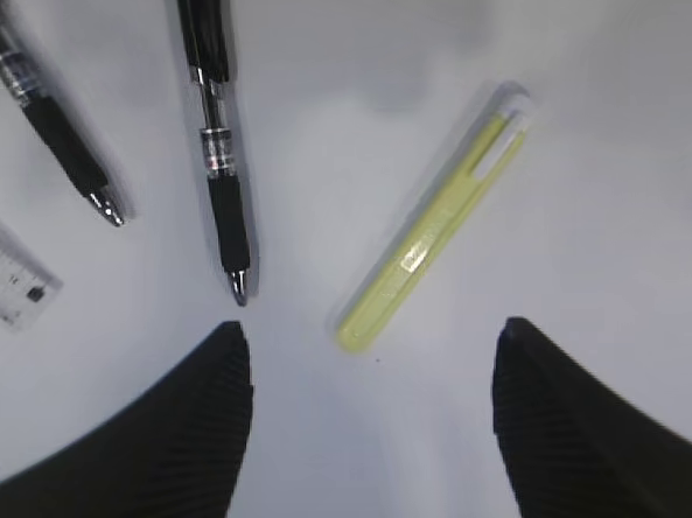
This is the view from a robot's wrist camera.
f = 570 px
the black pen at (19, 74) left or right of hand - left
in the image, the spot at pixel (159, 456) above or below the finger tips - below
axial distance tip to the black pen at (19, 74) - 118 mm
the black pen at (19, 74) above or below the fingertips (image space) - above
